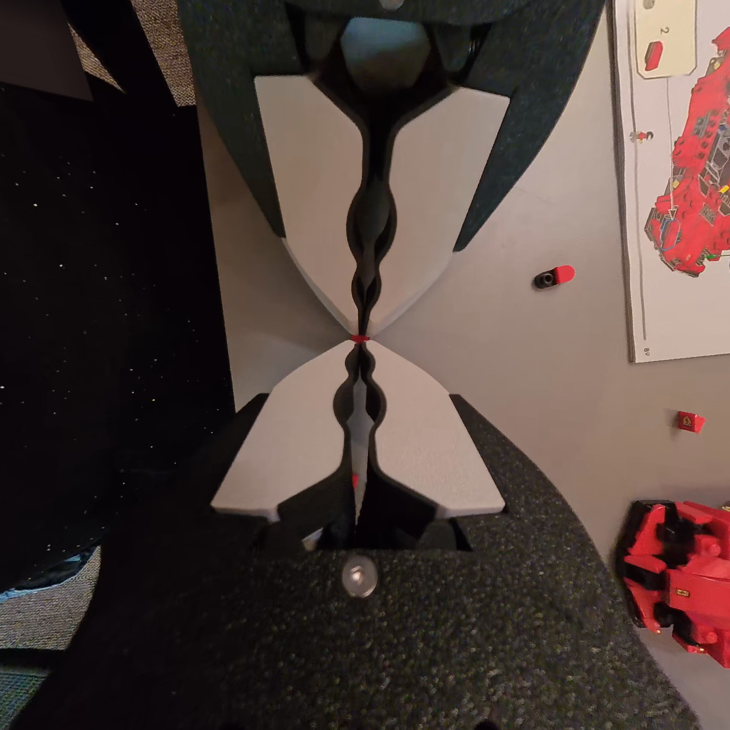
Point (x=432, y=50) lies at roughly 0.07 m from the camera.
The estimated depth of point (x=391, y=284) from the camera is 0.11 m.
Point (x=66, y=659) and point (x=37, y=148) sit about 0.22 m from each other.
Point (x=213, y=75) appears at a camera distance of 0.07 m.
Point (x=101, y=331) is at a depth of 0.17 m.
